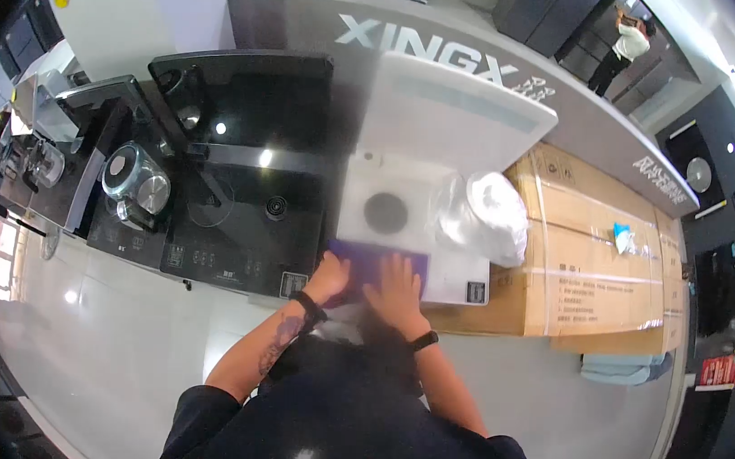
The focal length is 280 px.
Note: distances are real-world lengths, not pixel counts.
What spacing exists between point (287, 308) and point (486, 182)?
429 mm

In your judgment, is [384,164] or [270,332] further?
[384,164]

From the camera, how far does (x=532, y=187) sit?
693 mm

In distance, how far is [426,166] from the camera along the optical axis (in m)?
0.637

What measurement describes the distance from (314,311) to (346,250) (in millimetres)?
175

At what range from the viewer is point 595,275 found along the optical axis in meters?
0.634

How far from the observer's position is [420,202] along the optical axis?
65.0 centimetres

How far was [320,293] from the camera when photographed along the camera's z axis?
0.491 m

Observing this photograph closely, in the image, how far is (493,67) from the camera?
0.569 metres

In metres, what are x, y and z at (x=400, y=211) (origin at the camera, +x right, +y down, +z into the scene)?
(0.076, -0.042, 0.644)

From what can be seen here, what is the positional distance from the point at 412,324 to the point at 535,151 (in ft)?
2.186

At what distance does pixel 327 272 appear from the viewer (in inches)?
21.19

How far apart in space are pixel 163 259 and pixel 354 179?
0.503 m

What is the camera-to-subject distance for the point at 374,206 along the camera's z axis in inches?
25.04

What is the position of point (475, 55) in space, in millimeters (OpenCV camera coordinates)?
(266, -436, 553)

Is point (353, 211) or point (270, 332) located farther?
point (353, 211)

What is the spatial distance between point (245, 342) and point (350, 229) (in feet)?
1.118

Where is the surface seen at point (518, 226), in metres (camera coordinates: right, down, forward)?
(0.269, -0.007, 0.442)

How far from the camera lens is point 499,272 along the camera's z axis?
71.8 cm

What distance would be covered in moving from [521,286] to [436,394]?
0.374 m
